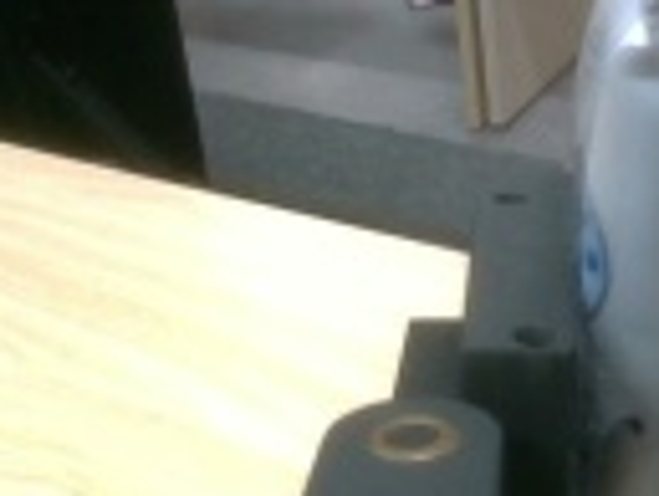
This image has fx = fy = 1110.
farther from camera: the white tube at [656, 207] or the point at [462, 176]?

The point at [462, 176]

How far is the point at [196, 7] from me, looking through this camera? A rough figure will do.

2.47 metres

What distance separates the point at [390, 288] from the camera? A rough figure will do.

0.42 metres

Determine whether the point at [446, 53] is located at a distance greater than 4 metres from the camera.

No

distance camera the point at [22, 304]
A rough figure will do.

0.45 metres

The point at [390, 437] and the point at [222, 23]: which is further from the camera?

The point at [222, 23]

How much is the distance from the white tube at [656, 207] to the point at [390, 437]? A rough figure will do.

0.03 metres

